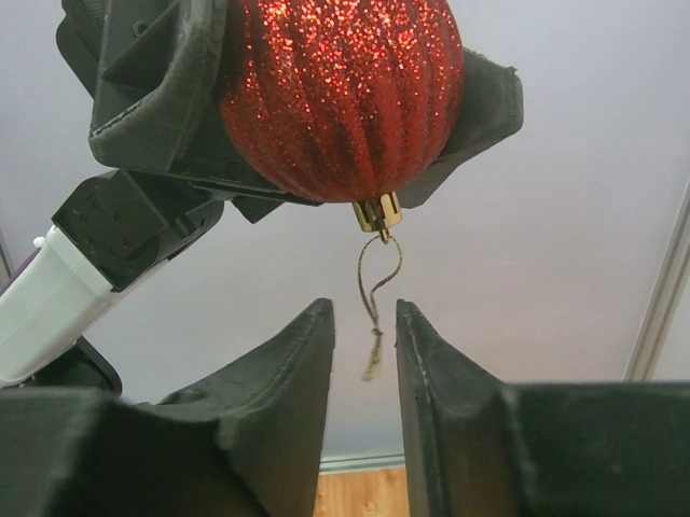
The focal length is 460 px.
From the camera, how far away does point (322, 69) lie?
0.271 ft

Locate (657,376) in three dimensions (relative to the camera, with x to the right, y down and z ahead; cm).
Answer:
(57.2, 21.7, 79.8)

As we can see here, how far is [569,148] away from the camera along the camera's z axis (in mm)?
643

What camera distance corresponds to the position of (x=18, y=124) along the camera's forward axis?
59.4 centimetres

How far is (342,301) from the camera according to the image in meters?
0.734

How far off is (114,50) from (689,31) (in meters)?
0.736

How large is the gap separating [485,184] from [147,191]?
519 mm

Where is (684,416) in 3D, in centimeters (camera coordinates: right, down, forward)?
(2.4, 1.1, 3.1)

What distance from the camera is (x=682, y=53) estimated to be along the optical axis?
0.592 meters

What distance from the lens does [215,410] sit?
66 millimetres

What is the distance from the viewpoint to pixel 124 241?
27.2 centimetres

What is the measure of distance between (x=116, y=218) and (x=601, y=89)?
628mm

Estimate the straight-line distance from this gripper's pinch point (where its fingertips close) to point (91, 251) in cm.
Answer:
20.7

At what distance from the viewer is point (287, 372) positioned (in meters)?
0.089

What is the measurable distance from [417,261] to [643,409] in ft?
2.247

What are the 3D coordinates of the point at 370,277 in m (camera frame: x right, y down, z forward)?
(0.041, 0.029, 0.716)

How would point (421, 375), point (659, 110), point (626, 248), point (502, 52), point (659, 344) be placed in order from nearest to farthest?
point (421, 375), point (502, 52), point (659, 110), point (626, 248), point (659, 344)

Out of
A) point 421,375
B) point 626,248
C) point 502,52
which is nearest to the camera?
point 421,375

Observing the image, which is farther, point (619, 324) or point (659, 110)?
point (619, 324)

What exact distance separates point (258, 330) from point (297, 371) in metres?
0.672

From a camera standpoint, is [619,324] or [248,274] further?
[619,324]

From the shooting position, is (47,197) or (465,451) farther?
(47,197)

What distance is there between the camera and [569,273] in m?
0.734

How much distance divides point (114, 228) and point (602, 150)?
0.648 meters

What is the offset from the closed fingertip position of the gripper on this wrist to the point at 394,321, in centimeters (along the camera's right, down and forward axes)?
(7.5, 8.6, 60.5)

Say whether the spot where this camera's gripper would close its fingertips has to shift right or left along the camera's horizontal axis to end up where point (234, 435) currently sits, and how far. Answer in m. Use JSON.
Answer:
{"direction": "left", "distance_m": 0.020}

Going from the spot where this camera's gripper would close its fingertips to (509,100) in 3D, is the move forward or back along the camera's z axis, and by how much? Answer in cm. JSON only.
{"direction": "back", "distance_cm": 5.5}
